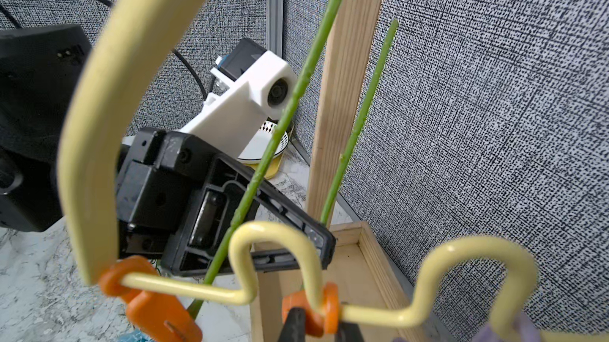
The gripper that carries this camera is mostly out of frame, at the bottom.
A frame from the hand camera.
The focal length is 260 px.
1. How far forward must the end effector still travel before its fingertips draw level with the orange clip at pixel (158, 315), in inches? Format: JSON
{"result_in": 0.6}
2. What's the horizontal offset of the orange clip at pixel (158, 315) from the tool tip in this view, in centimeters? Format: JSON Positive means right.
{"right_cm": -7.3}
